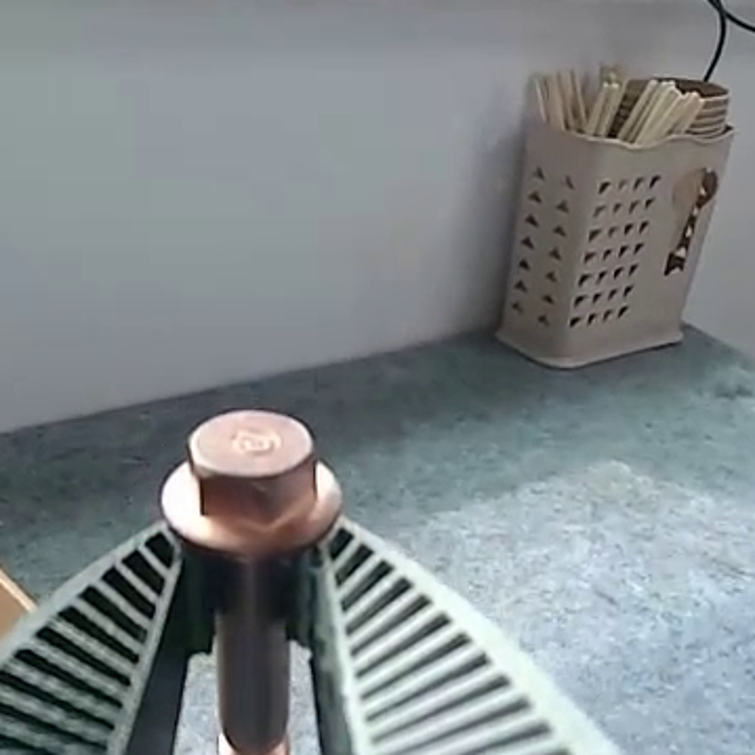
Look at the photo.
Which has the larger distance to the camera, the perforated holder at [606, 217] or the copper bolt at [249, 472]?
The perforated holder
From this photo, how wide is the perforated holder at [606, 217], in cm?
13.8cm
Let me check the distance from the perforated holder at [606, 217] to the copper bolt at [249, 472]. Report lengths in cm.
56.5cm
